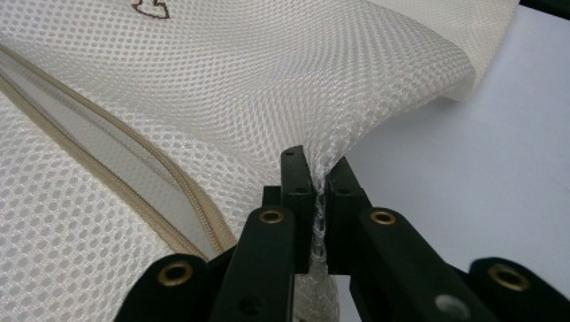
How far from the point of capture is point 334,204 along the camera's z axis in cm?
7.9

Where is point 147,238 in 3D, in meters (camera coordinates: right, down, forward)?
(-0.064, 0.036, 0.135)

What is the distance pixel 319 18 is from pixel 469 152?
0.485 ft

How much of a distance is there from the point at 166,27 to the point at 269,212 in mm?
201

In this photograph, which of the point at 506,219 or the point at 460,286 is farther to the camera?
the point at 506,219

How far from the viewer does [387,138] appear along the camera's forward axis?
0.219 meters

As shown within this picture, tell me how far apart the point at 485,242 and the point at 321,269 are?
15.2 cm

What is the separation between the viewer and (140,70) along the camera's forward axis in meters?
0.203

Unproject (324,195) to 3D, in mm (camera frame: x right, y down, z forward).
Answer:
(12, 11, 89)

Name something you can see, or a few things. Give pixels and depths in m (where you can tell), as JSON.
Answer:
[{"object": "tan zipper", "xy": [202, 203], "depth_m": 0.133}, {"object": "cream mesh bag", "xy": [269, 81]}]

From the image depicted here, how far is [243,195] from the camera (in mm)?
131

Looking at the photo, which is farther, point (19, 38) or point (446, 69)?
point (19, 38)

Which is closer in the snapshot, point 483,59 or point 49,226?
point 49,226

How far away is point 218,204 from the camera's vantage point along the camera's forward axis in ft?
0.428

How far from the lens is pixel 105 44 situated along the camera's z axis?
0.210 m

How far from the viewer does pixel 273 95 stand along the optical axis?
17.9 centimetres

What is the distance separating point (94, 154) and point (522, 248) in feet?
0.875

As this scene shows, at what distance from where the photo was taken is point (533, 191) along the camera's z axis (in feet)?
0.645
